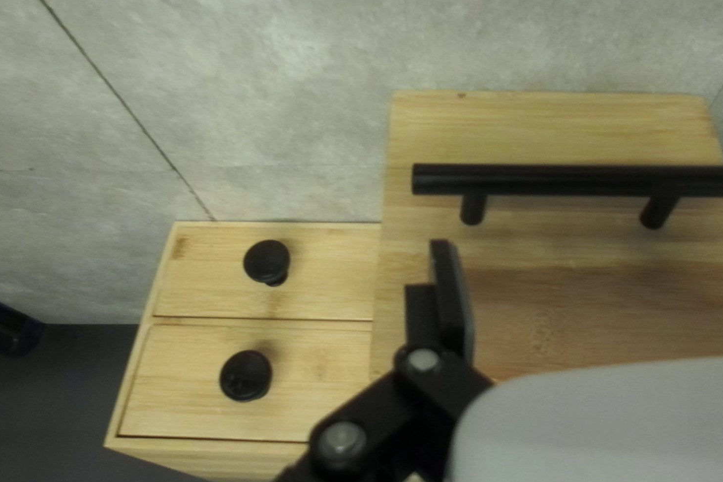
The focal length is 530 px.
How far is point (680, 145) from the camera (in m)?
0.25
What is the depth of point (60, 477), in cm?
60.6
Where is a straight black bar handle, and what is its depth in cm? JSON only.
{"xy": [666, 183], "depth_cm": 20.2}
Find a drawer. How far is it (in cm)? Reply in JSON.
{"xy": [206, 284], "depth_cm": 36.8}
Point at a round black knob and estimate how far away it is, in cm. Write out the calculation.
Pixel: (268, 255)
Edge pixels: (244, 257), (288, 266)
Size in the image = √((288 − 244)² + (266 − 257)²) = 45 px
Actual size ≈ 3.0 cm
Distance = focal length × actual size ÷ size in the image = 530 × 3.0 ÷ 45 = 35.3 cm
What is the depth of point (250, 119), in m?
0.29
